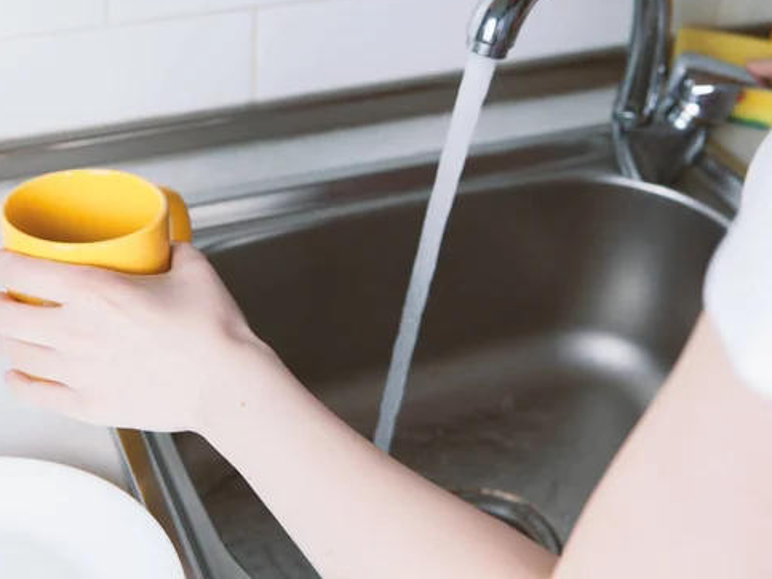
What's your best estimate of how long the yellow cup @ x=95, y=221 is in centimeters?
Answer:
10.5
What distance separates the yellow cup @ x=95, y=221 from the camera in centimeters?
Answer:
98.6
